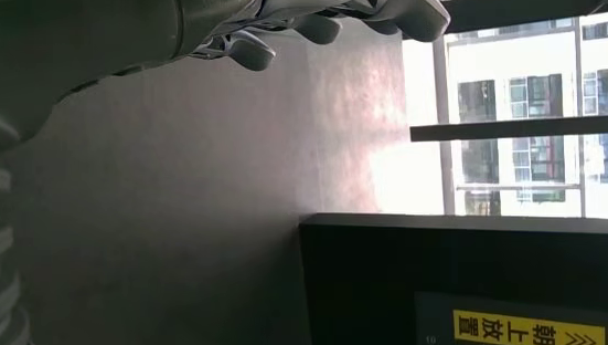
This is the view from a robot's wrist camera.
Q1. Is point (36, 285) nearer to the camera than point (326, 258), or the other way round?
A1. point (36, 285)

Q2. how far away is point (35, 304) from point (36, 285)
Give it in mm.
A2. 7 mm

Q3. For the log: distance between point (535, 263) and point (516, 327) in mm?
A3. 43 mm

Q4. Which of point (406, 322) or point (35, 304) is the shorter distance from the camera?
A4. point (35, 304)

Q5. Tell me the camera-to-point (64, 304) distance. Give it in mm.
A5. 191 mm

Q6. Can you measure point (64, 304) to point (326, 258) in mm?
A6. 194 mm

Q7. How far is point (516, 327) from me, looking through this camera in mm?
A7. 289 mm

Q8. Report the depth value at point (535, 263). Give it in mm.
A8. 278 mm

